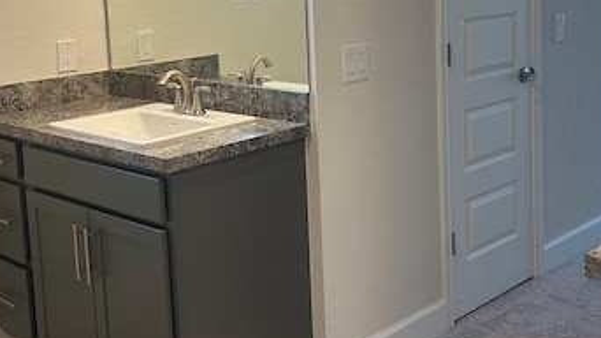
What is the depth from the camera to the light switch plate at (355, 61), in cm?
263.3
